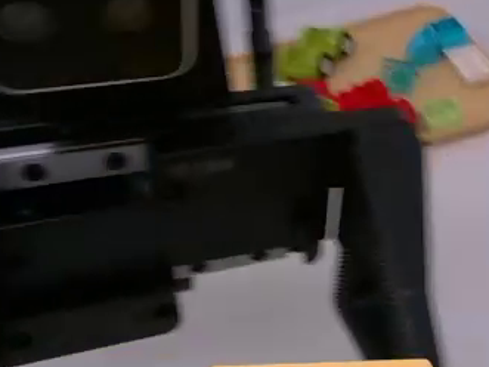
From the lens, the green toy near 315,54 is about 637mm away.
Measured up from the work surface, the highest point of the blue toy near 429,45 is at 30mm.
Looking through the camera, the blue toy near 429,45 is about 614mm away.
